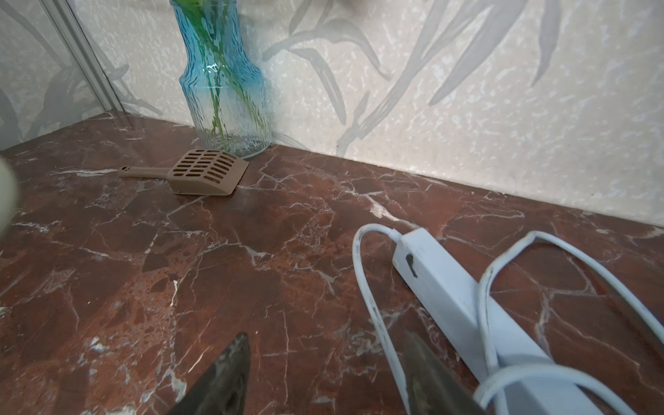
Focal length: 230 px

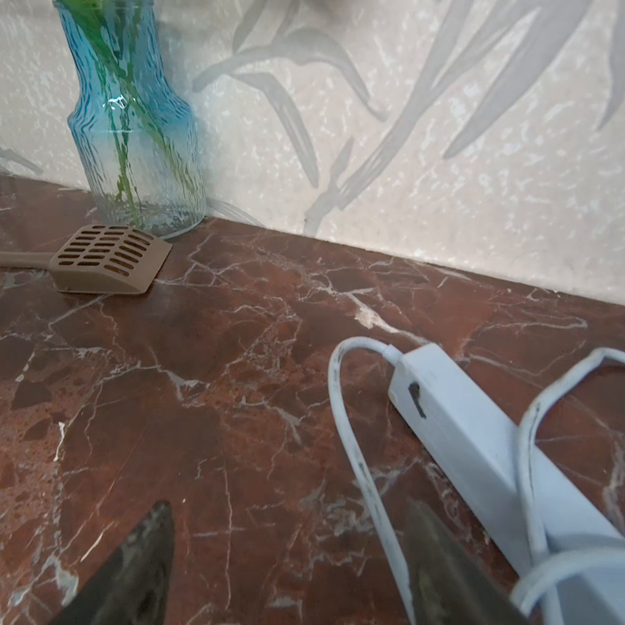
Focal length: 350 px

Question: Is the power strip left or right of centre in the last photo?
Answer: Right.

